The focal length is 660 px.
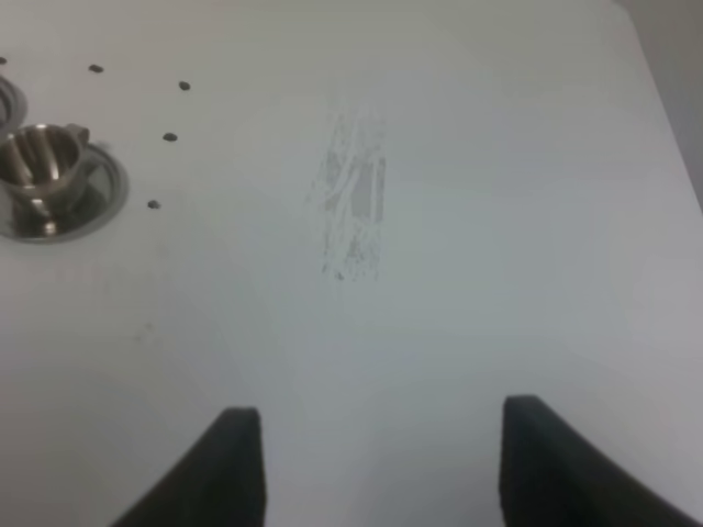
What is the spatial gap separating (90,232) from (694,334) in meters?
0.374

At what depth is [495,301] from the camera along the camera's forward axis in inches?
15.95

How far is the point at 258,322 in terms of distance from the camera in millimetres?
384

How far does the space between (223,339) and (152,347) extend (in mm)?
39

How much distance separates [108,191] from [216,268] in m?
0.096

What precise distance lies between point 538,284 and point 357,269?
114 millimetres

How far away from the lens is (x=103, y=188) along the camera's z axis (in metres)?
0.436

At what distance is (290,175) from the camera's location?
46.0 cm

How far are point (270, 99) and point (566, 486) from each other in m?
0.459

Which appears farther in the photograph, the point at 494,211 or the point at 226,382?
the point at 494,211

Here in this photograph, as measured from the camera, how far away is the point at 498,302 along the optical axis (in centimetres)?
40.5

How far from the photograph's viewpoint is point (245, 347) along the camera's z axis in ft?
1.225

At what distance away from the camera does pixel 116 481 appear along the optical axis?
32.3cm

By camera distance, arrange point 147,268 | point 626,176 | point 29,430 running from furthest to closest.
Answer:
1. point 626,176
2. point 147,268
3. point 29,430

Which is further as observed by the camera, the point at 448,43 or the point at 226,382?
the point at 448,43

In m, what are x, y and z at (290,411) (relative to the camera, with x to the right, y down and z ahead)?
(-0.031, 0.076, 0.351)

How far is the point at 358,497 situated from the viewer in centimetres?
32.5

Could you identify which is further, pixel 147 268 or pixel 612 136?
pixel 612 136

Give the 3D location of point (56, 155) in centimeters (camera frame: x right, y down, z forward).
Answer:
(-18.7, -7.2, 42.8)

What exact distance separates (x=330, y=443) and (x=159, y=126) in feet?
0.884

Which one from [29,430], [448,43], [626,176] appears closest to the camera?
[29,430]

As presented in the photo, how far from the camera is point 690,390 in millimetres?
376

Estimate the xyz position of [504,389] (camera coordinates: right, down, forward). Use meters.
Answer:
(0.086, 0.067, 0.368)
